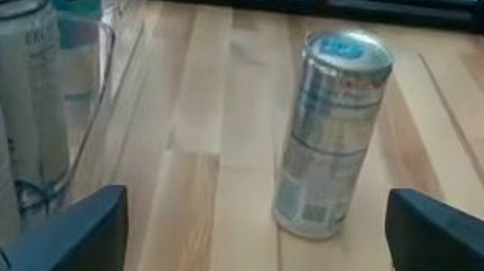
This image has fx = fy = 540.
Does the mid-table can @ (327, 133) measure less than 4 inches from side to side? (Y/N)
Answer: Y.
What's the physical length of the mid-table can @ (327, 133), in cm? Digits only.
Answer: 14.1
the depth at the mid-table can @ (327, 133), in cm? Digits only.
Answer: 32.1
